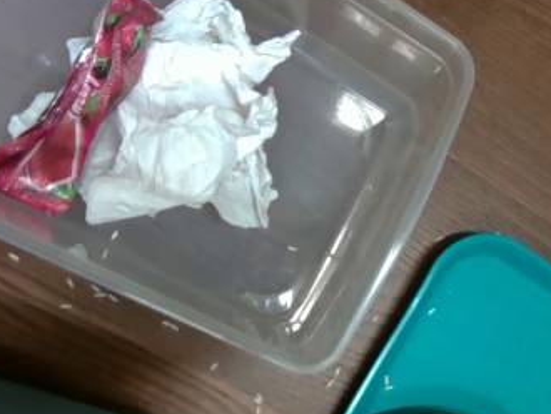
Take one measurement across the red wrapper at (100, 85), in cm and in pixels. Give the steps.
Physical span ≈ 12.9 cm
Edges: (11, 195), (159, 13)
Apparent span = √((159 − 11)² + (195 − 13)²) = 235 px
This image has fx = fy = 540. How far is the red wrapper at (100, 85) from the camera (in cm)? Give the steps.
Depth = focal length × physical span / apparent span = 540 × 12.9 / 235 = 29.6 cm
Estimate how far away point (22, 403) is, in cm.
32.1
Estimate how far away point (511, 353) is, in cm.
39.6
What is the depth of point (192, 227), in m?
0.34
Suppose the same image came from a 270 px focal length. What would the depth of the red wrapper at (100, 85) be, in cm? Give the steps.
Depth = focal length × physical span / apparent span = 270 × 12.9 / 235 = 14.8 cm
